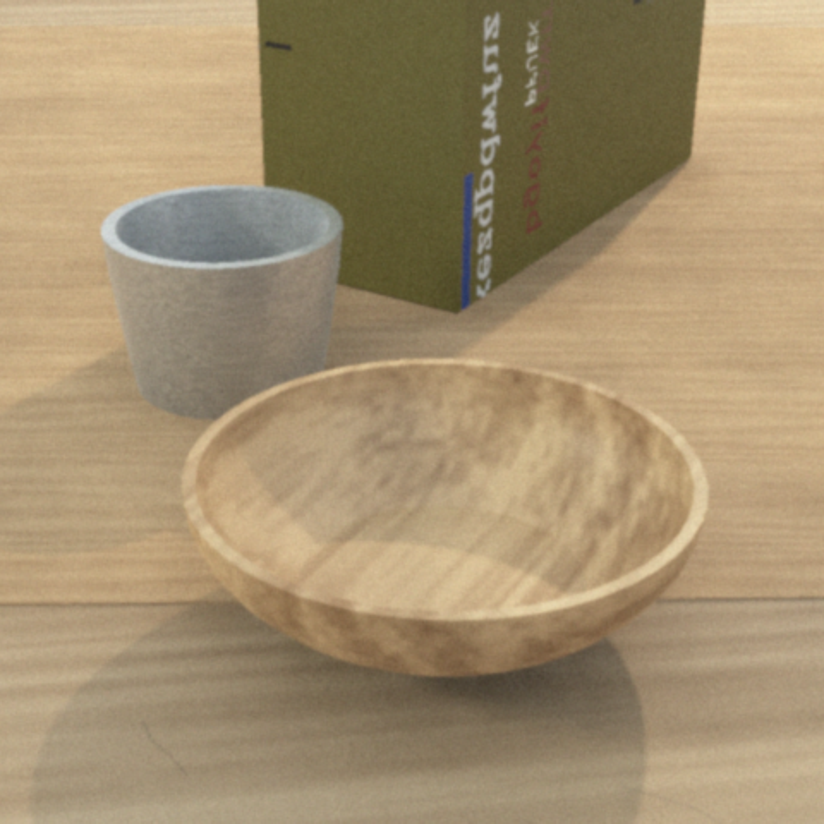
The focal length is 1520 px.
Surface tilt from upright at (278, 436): 26°
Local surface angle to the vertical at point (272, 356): 9°
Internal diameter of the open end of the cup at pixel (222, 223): 4.7 cm
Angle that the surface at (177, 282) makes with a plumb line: 5°
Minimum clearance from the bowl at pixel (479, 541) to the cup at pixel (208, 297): 3.4 cm
